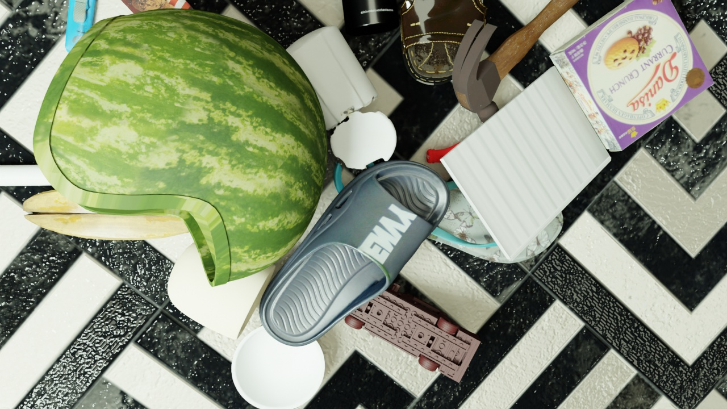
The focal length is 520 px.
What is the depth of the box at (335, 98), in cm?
58.5
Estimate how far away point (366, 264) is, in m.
0.531
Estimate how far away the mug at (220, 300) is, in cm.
59.4
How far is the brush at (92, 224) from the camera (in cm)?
59.5
